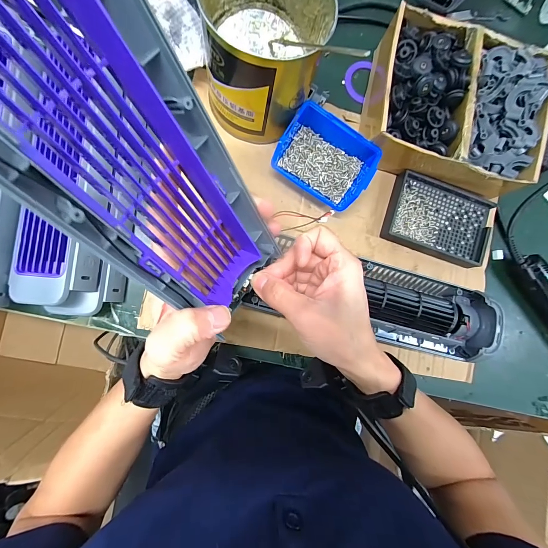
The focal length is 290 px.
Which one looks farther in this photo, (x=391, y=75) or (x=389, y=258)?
(x=389, y=258)

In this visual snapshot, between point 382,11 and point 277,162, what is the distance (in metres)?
0.28

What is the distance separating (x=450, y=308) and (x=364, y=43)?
1.214 feet

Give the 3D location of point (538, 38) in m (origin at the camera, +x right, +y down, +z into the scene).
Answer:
(0.404, -0.360, 0.436)

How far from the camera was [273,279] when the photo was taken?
226mm

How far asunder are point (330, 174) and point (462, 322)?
0.767 ft

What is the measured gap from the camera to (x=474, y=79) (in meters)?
0.33

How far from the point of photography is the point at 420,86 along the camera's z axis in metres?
0.31

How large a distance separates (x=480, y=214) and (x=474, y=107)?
0.13 metres

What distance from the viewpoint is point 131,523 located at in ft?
0.61

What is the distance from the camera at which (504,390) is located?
39.8cm

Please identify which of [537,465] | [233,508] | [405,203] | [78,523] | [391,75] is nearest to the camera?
[233,508]

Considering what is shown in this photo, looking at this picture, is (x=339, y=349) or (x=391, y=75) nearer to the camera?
(x=339, y=349)

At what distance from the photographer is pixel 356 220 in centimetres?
37.8

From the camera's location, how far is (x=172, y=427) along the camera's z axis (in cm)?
37.8

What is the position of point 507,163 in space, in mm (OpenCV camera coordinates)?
(277, -131, 339)

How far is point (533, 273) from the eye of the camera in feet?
1.25

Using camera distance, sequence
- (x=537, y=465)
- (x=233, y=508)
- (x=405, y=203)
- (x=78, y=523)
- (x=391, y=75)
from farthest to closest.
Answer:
1. (x=537, y=465)
2. (x=405, y=203)
3. (x=391, y=75)
4. (x=78, y=523)
5. (x=233, y=508)

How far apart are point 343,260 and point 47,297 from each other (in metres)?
0.30

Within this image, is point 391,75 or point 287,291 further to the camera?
point 391,75

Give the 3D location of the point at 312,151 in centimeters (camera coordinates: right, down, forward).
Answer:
(4.8, -15.4, 35.8)

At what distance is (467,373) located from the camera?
38.6cm

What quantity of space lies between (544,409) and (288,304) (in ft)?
1.51
